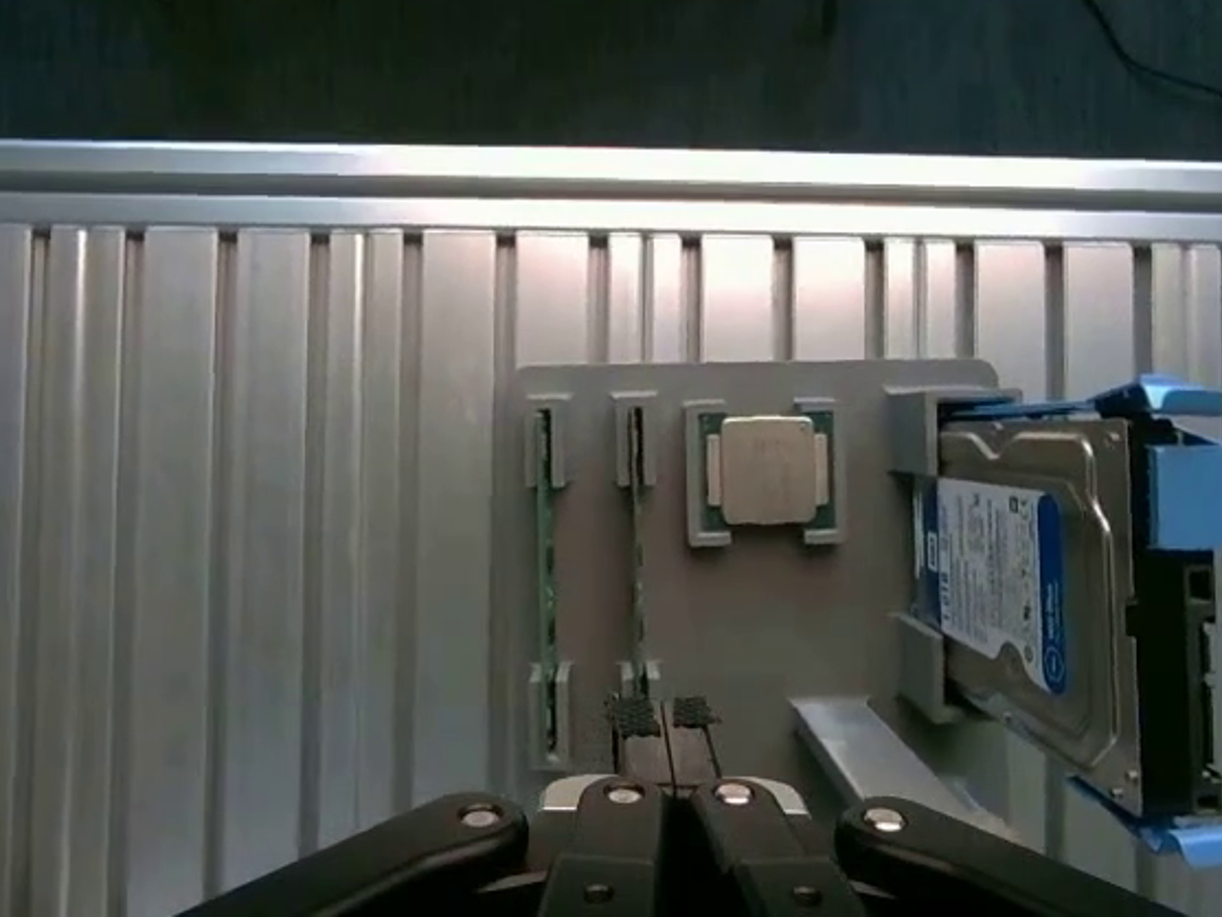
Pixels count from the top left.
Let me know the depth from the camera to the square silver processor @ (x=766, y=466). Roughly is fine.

35 cm

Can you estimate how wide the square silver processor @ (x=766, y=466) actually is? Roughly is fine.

5 cm

